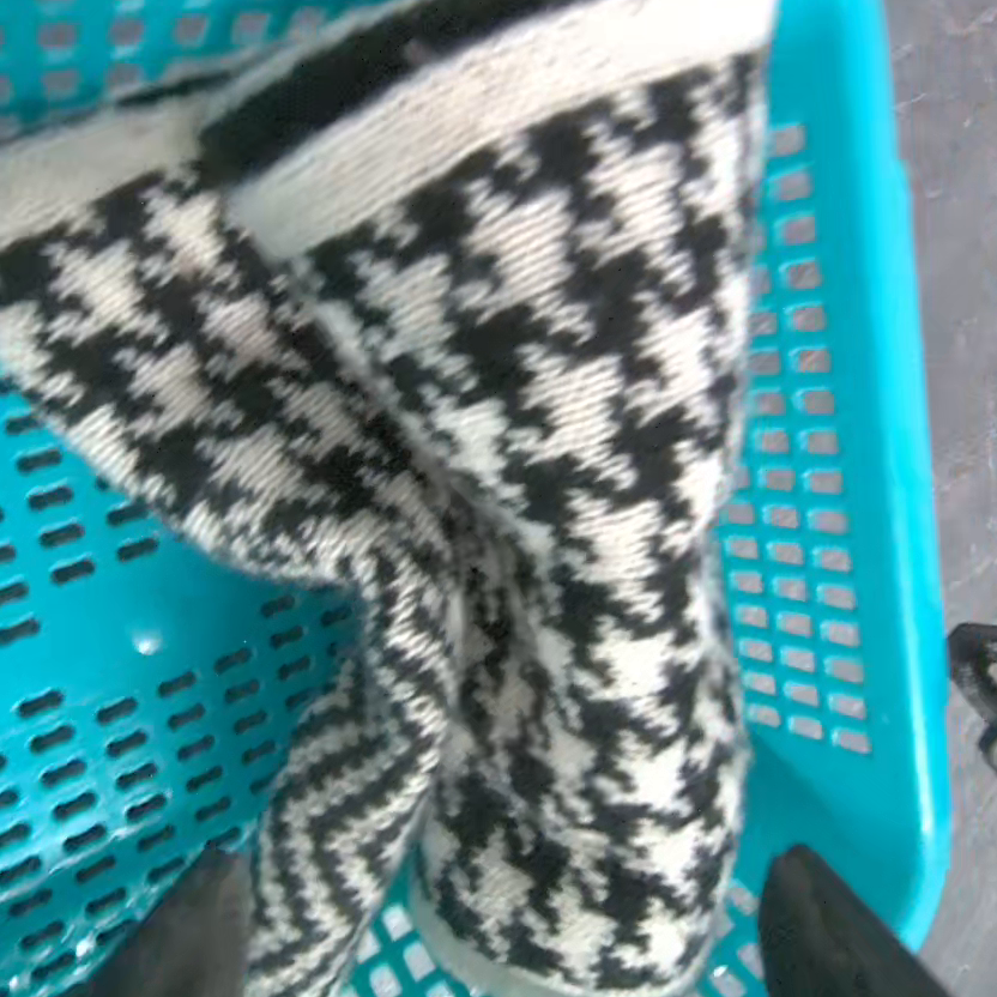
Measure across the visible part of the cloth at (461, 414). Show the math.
Physical span ≈ 20.5 cm
Edge pixels: (318, 32), (677, 992)
Span in pixels = √((677 − 318)² + (992 − 32)²) = 1025 px
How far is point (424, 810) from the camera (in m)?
0.19
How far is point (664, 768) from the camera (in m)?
0.17
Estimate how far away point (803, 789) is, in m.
0.25
